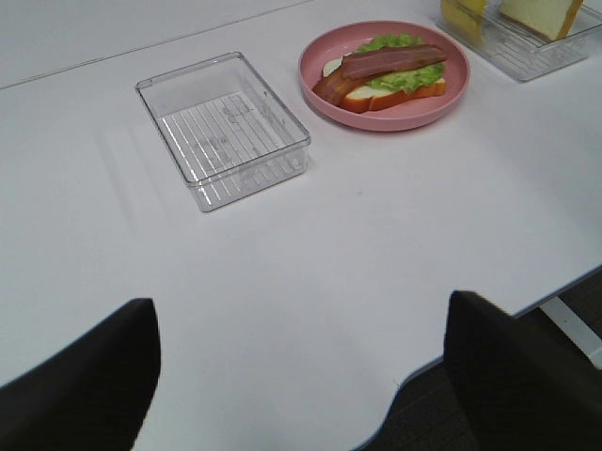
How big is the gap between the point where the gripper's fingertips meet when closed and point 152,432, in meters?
0.272

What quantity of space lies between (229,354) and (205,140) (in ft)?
0.867

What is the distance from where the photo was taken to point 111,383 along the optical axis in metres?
0.093

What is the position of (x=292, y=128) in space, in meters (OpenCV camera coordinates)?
(-0.008, -0.083, 0.502)

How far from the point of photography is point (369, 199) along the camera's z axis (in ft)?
1.553

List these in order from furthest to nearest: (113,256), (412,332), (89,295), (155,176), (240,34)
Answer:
(240,34)
(155,176)
(113,256)
(89,295)
(412,332)

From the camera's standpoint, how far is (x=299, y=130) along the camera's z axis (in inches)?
19.05

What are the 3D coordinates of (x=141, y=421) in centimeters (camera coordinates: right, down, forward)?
(-3.7, 5.0, 10.9)

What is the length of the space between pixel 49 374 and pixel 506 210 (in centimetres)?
44.9

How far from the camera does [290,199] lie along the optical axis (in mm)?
477

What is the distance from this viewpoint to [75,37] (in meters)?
0.705

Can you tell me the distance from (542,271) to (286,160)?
256 millimetres

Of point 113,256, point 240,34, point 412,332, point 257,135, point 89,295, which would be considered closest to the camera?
point 412,332

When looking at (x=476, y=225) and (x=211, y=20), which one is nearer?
(x=476, y=225)

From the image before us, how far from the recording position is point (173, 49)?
67.4 cm

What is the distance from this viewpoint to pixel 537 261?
41.8 cm

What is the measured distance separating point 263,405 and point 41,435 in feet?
0.982

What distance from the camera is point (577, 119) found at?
54.3cm

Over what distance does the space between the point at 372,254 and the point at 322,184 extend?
10.1 centimetres

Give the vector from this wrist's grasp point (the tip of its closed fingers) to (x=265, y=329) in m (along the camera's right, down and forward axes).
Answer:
(-0.028, 0.071, 0.263)

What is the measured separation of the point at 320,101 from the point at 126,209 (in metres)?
0.247

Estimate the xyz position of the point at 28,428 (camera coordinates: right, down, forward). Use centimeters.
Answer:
(-3.8, 3.1, 6.6)

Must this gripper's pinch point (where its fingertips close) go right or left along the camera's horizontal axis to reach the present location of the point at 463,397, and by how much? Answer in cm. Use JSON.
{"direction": "right", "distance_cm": 3.9}

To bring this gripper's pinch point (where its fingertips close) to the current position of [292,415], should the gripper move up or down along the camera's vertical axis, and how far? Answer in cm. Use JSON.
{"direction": "down", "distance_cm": 12.1}

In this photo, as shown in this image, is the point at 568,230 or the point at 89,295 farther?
the point at 568,230

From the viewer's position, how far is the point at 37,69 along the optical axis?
0.651m
